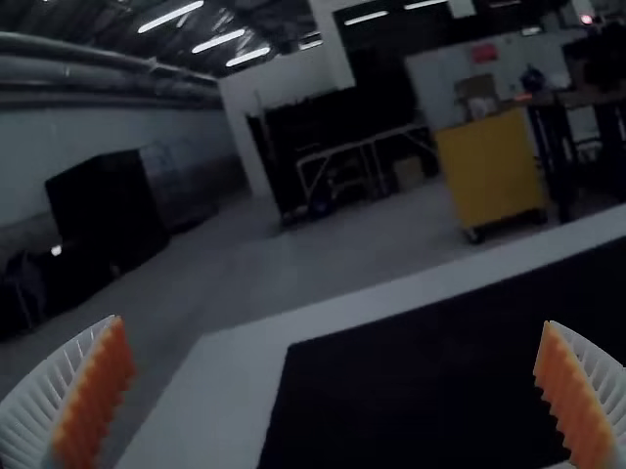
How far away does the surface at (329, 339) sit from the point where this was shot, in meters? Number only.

0.933

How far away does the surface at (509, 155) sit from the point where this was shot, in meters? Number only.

3.463

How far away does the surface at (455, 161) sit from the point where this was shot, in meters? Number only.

3.561

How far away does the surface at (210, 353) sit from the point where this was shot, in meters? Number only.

1.051

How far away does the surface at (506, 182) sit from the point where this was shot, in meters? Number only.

3.525

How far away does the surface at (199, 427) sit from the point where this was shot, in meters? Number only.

0.722

